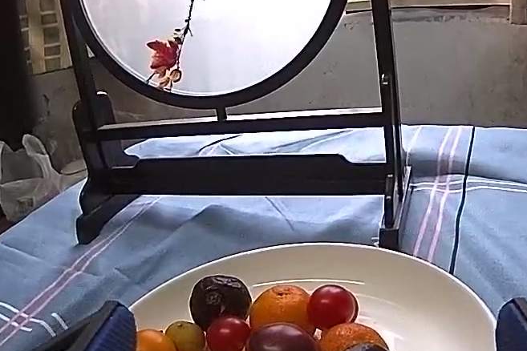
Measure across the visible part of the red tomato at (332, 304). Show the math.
Physical size ≈ 3.1 cm
Endpoints: (307, 313), (355, 298)
Apparent size = sqrt((355 - 307)^2 + (313 - 298)^2) = 50 px
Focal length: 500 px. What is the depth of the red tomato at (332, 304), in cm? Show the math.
Distance from the camera = focal length * physical size / apparent size = 500 * 3.1 / 50 = 31.0 cm
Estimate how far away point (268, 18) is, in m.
0.440
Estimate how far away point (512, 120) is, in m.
1.072
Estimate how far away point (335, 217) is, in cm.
49.4
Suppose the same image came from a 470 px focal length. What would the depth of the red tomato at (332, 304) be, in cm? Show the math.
Distance from the camera = focal length * physical size / apparent size = 470 * 3.1 / 50 = 29.1 cm
